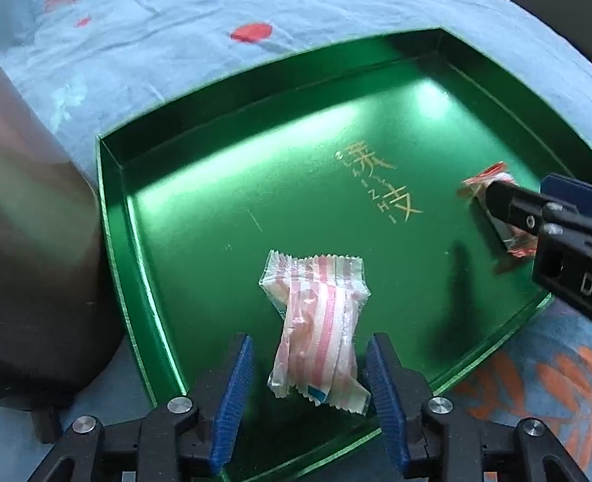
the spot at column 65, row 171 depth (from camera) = 13 cm
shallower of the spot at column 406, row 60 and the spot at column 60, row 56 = the spot at column 406, row 60
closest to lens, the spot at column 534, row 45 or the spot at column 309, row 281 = the spot at column 309, row 281
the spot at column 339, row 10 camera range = 30 cm
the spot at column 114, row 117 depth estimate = 23 cm
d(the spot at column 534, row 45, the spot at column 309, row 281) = 41 cm
